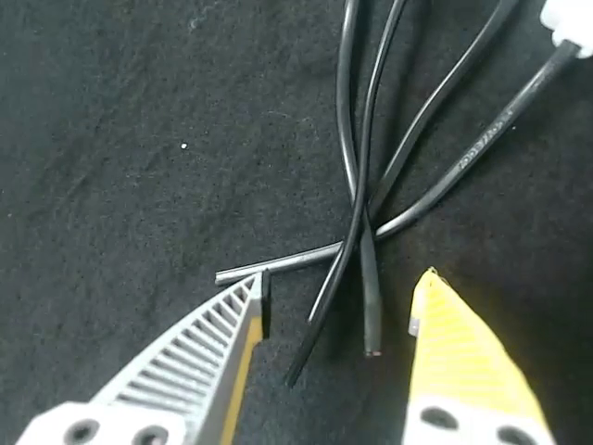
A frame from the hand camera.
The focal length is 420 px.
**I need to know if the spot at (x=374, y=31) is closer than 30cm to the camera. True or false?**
true

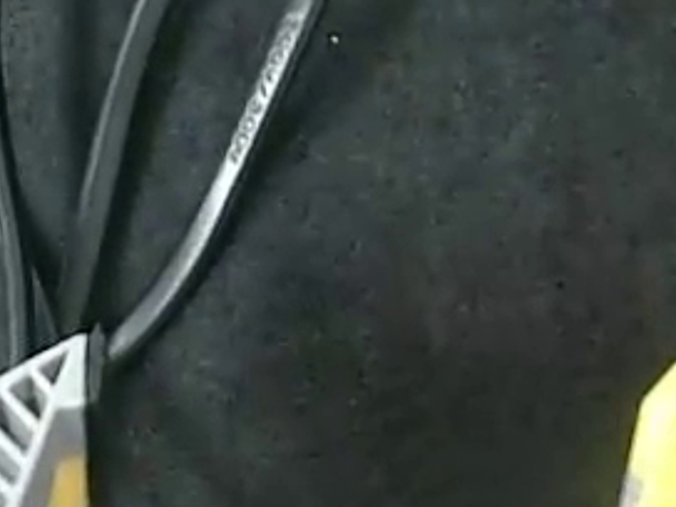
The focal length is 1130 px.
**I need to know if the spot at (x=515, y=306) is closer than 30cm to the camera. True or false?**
true

